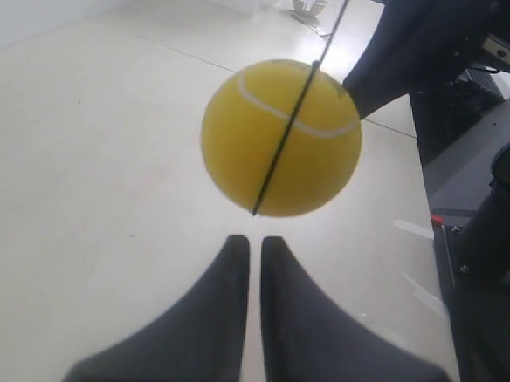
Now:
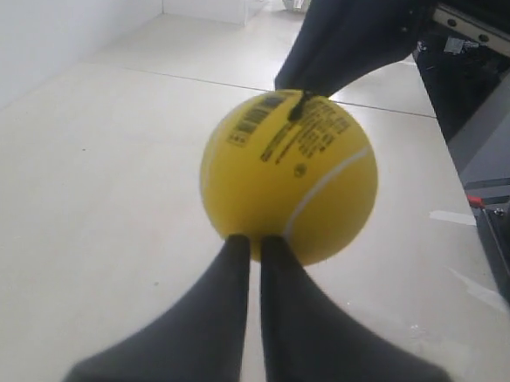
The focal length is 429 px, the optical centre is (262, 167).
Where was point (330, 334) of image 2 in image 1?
on the gripper
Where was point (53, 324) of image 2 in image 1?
[30, 255]
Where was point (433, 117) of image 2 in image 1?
[413, 137]
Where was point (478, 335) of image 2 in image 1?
[417, 332]
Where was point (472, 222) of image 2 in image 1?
[431, 236]
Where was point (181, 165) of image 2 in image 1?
[171, 135]
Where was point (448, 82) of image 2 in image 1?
[434, 110]
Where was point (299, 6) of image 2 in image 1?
[307, 9]
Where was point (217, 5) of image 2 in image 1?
out of view
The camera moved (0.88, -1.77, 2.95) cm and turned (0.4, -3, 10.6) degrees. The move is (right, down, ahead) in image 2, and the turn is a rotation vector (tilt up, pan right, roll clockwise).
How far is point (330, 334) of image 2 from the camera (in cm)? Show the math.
In image 1: it moves with the camera, so can't triangulate
Estimated depth ≈ 6.9 cm
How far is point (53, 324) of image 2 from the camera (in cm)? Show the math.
In image 1: (30, 255)
Lens distortion: small
Corrected for the turn = (30, 255) rotated by (-0.4, 3, -10.6) degrees = (77, 294)
Shift in y = 294 - 324 = -30 px
Pixels from centre = 294 - 167 = 127 px
Depth = (focal length * move down - pixels from centre * move ahead) / shift = (429 * (-1.77) - 127 * 2.95) / (-30) = (-759.33 - 374.65) / (-30) = -1133.98 / (-30) = 37.8 cm
